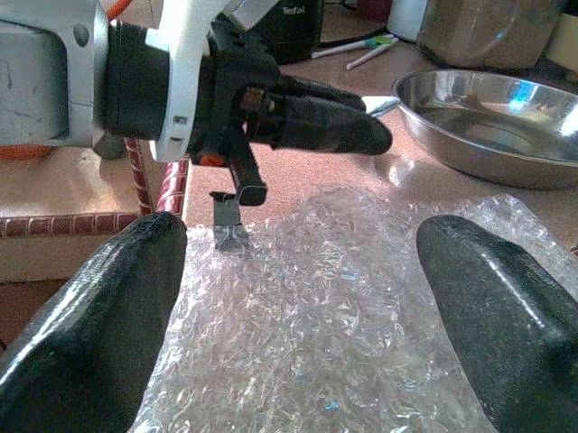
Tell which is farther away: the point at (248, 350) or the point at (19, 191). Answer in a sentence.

Measured from the camera, the farther of the point at (248, 350) and the point at (19, 191) is the point at (19, 191).

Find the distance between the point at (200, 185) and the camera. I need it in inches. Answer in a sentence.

Judging by eye, the point at (200, 185) is 8.7 in from the camera.

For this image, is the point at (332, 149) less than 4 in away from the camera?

nope

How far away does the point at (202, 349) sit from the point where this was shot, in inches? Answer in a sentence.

The point at (202, 349) appears at a camera distance of 4.6 in.

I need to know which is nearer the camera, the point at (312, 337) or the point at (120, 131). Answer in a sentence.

Between the point at (312, 337) and the point at (120, 131), the one closer to the camera is the point at (312, 337).

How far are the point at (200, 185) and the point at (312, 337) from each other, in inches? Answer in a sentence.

From the point at (200, 185) to the point at (312, 337) it is 5.2 in.

